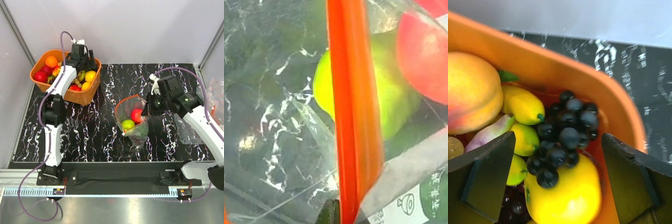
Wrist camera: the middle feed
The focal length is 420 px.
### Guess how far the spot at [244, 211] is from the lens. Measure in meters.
~0.49 m

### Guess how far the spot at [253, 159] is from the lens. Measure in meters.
~0.47 m

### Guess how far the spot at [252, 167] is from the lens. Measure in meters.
~0.47 m

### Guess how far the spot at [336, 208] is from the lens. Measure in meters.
~0.13 m

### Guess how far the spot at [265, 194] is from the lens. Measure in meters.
~0.47 m

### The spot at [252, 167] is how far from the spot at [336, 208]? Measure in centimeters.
~36 cm

